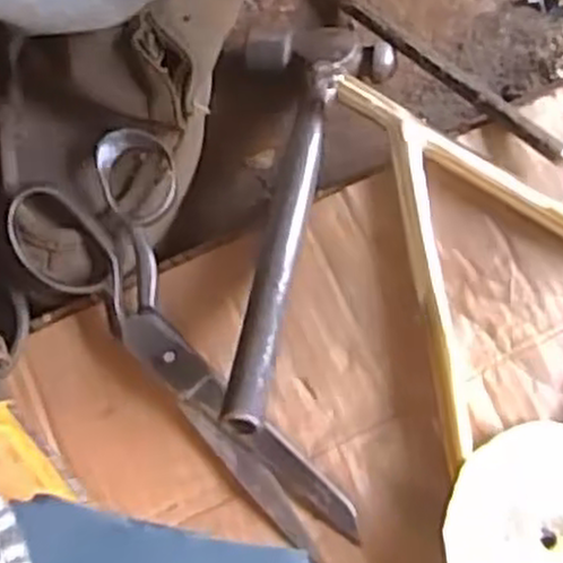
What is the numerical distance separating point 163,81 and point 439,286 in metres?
0.178

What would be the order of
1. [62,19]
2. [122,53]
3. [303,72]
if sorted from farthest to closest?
[303,72]
[122,53]
[62,19]

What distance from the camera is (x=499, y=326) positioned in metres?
0.438

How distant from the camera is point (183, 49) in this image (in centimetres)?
43.0

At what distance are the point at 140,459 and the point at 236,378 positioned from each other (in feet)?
0.268

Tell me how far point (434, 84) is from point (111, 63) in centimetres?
19.5

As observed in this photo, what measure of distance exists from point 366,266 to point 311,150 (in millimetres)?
70

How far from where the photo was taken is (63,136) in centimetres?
45.7

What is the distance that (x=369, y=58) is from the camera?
47.9 centimetres

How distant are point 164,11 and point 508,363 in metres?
0.255

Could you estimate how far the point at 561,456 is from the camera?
419 mm

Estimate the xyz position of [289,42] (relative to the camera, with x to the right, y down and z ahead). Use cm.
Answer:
(0.5, -14.1, 48.3)

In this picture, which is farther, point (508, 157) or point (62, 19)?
point (508, 157)

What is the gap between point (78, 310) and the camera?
17.88 inches

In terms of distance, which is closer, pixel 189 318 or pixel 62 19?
pixel 62 19

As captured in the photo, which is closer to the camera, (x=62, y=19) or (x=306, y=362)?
(x=62, y=19)

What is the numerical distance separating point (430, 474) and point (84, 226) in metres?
0.216

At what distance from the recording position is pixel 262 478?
1.402 ft

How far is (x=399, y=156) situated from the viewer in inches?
17.42

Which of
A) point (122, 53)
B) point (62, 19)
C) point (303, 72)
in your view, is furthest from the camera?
point (303, 72)

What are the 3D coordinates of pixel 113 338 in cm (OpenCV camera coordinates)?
(-8.6, 2.8, 45.2)

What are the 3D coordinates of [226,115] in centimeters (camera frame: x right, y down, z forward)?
(-3.2, -10.1, 50.5)

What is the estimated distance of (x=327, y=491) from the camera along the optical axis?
0.425 m
